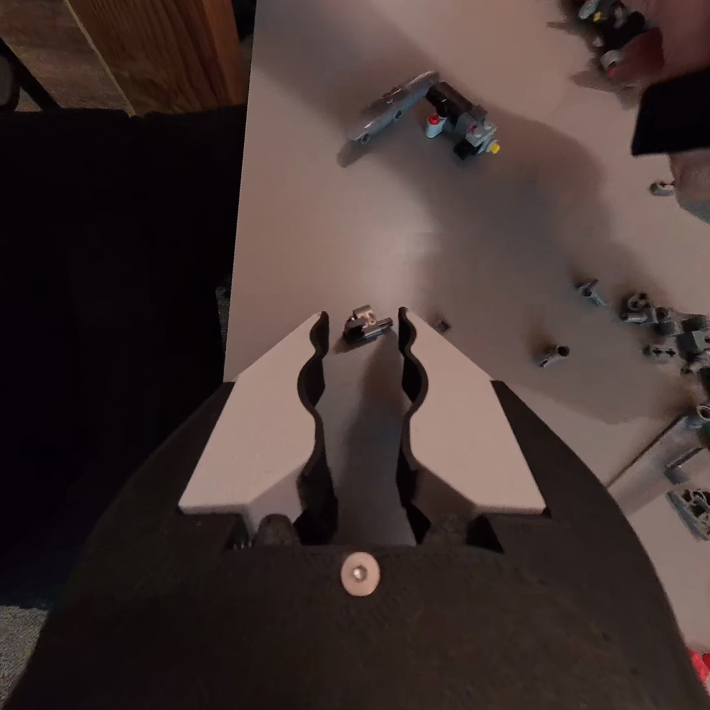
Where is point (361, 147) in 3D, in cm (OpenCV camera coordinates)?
(0.4, -11.7, 18.2)

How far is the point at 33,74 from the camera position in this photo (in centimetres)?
102.9

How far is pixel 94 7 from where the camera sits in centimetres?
42.8

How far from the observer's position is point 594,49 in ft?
0.70

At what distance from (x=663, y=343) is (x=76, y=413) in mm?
396

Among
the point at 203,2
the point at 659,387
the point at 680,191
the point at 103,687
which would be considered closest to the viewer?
the point at 103,687

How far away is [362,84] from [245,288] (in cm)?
14.3

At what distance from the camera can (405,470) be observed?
7.5 cm

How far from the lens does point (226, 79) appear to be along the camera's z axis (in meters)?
0.53

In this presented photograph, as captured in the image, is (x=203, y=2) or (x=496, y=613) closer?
(x=496, y=613)

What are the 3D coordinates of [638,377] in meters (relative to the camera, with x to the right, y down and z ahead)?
(0.148, 0.012, 0.168)

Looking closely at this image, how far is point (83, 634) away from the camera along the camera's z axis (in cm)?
4.8

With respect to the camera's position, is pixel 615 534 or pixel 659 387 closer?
pixel 615 534

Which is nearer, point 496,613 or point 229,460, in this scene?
point 496,613

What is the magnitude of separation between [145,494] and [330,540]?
9.6 centimetres

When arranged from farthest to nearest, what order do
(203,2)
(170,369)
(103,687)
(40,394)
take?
(203,2)
(170,369)
(40,394)
(103,687)

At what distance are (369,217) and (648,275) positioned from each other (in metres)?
0.16

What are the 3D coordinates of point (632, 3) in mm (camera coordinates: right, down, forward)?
(99, -126, 112)

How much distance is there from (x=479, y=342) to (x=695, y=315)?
0.12 m

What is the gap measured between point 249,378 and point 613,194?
0.759 ft

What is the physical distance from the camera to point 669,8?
0.09 m

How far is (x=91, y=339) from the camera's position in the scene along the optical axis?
27.6cm

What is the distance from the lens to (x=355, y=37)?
0.646ft
